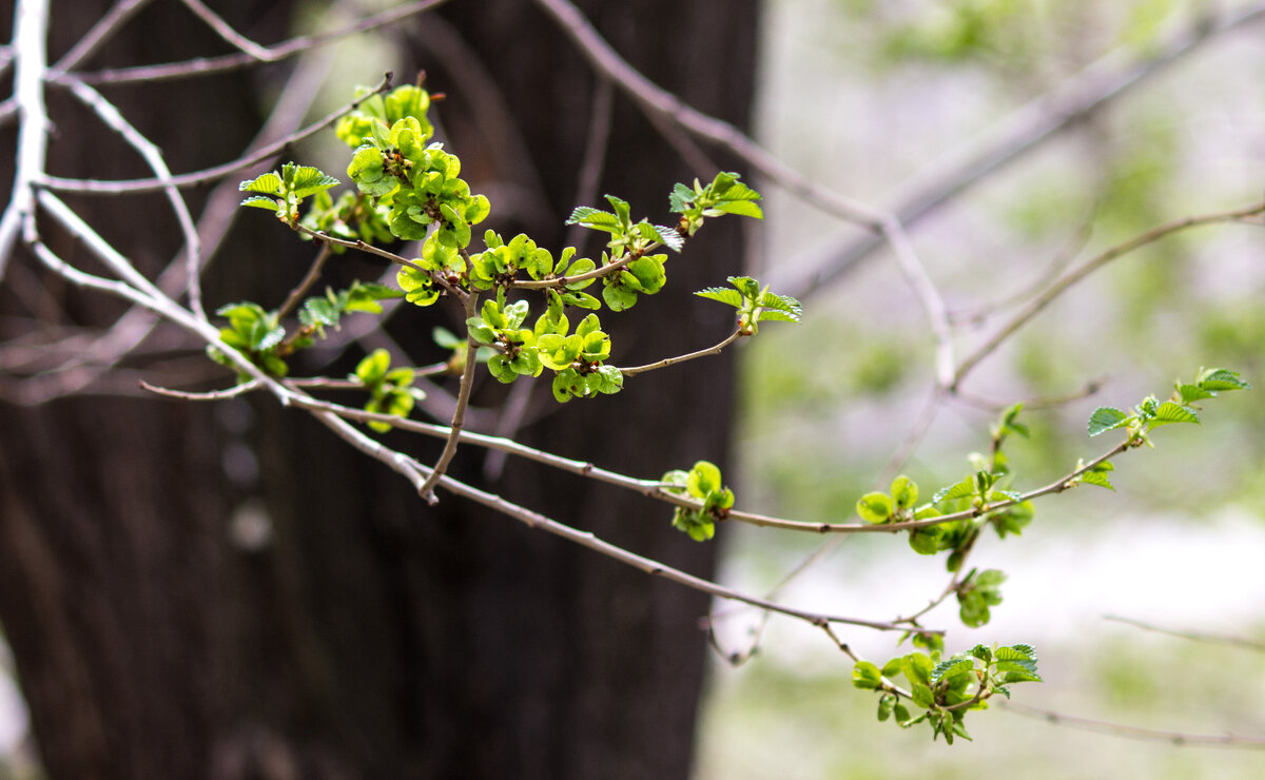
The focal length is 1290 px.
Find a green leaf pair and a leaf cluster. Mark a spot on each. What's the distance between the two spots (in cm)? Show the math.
Green leaf pair: pixel (1168, 407), depth ≈ 34.0 cm
Leaf cluster: pixel (947, 685), depth ≈ 34.6 cm
Offset across the image ≈ 9.4 cm
Depth offset = 34.6 - 34.0 = 0.6 cm
Distance = sqrt(offset across the image^2 + depth offset^2) = sqrt(9.4^2 + 0.6^2) = 9.4 cm
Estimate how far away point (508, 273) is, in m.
0.327
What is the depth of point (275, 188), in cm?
33.7
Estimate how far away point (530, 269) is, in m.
0.331
